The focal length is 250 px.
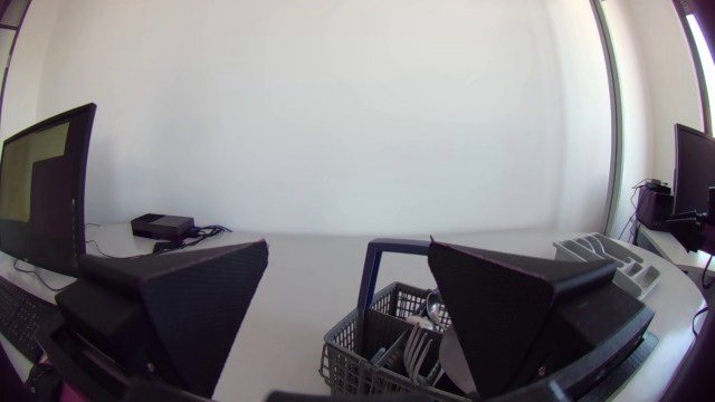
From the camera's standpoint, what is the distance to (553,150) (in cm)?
81.5

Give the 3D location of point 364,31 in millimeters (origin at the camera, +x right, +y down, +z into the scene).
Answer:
(59, -505, 744)

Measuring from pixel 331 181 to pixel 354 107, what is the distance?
0.816ft

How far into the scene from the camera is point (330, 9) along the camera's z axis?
2.391 ft

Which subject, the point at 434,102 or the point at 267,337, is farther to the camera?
the point at 434,102

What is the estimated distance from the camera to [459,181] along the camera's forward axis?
2.707ft

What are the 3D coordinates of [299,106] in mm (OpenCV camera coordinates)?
(-151, -242, 778)

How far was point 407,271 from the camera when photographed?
23.15 inches

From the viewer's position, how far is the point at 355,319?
0.27m

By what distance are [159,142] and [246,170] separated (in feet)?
1.34

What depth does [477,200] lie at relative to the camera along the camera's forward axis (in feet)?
2.74

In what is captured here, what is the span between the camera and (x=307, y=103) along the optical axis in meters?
0.78

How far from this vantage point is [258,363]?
0.28 metres

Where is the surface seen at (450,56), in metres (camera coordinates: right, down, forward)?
(0.364, -0.442, 0.760)

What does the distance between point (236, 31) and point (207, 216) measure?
0.68 metres

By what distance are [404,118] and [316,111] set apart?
285 mm

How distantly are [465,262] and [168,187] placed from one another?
103.2 cm

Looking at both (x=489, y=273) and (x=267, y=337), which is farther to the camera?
(x=267, y=337)

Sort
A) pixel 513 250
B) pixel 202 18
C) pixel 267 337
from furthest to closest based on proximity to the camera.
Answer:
pixel 202 18, pixel 513 250, pixel 267 337

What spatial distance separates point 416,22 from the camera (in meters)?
0.74

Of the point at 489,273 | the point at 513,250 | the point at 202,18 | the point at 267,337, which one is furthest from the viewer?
the point at 202,18

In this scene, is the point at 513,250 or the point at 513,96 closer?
the point at 513,250

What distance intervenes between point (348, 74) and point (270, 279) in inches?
25.30
